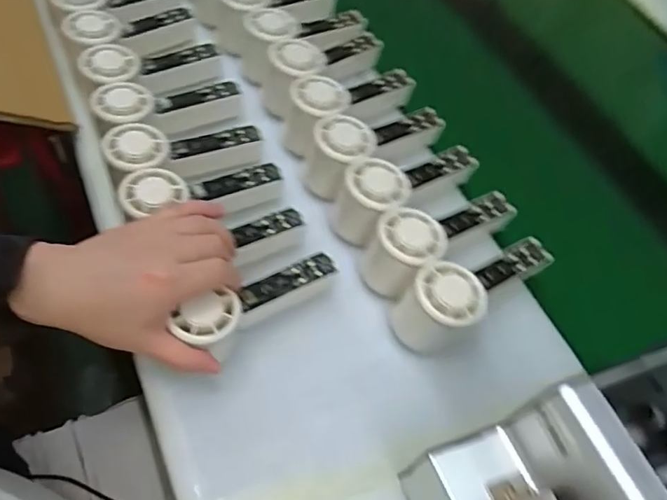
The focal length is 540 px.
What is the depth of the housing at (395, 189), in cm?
49.3
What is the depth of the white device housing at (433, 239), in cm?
46.9
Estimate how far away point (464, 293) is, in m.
0.42
